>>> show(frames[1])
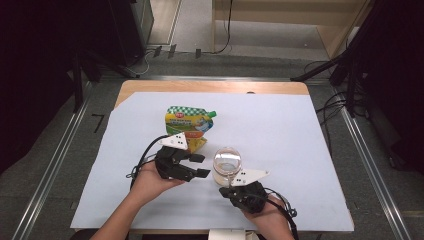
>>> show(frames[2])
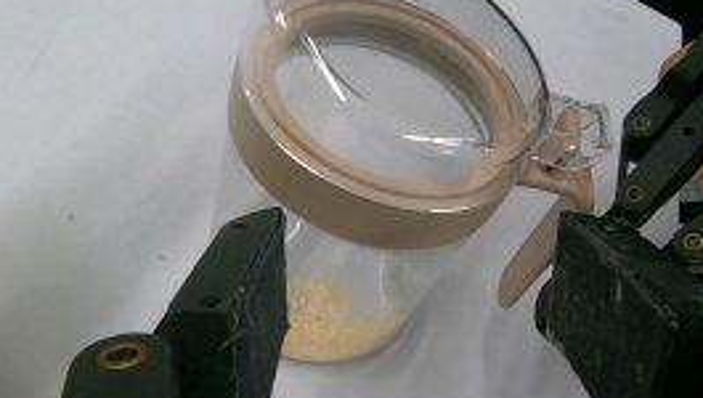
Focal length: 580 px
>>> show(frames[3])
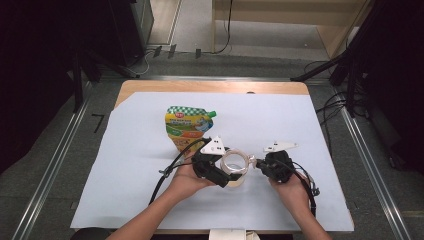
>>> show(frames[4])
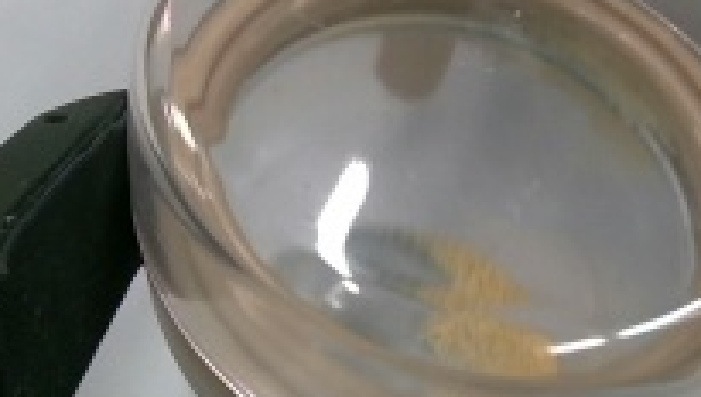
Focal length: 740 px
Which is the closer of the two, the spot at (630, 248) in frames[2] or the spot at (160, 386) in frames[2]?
That would be the spot at (160, 386) in frames[2].
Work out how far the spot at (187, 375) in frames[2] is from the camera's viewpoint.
Its depth is about 7.2 cm.
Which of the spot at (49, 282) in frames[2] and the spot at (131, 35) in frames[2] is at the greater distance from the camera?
My answer is the spot at (131, 35) in frames[2].
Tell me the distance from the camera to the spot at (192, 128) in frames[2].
It's about 24.5 cm away.
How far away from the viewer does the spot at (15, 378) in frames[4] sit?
Close to 7.4 cm.
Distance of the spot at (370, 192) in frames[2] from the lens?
Depth: 13.8 cm.
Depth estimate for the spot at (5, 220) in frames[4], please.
Somewhere near 7.2 cm.
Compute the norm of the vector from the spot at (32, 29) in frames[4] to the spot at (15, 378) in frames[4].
~16.3 cm
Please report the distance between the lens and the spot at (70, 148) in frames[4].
I'd say 8.4 cm.
